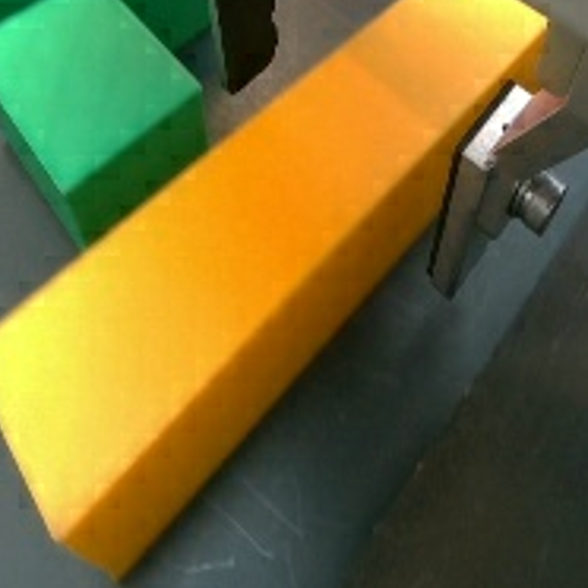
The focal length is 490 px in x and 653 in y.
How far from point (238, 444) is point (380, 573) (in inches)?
1.74

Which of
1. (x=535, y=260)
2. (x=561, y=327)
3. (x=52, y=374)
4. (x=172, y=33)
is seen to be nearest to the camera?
(x=52, y=374)

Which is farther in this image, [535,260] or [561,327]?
[535,260]

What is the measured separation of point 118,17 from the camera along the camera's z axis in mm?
155

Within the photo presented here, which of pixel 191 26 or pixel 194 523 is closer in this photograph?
pixel 194 523

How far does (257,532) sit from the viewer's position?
123 mm

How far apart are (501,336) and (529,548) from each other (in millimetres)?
63

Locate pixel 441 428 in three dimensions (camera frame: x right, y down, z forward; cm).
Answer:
(4.0, 2.7, 13.4)

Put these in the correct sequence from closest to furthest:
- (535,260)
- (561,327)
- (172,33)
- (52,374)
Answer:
(52,374), (561,327), (535,260), (172,33)

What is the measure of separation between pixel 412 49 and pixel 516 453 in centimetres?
8.9

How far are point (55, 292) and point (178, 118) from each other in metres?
0.05

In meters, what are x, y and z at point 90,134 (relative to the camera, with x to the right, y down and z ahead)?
(-0.055, -0.033, 0.134)

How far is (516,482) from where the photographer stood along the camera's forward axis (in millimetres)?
101

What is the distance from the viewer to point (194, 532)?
0.12 metres

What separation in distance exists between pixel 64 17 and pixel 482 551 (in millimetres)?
161

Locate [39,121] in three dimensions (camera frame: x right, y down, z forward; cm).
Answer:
(-7.0, -3.6, 13.6)

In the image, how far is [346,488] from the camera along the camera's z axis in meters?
0.13

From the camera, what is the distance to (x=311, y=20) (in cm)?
20.4

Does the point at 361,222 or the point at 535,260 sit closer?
the point at 361,222

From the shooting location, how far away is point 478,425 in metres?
0.12

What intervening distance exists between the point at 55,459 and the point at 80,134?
0.232 ft

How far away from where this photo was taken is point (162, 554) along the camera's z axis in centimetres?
12.1

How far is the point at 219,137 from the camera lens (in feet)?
0.58
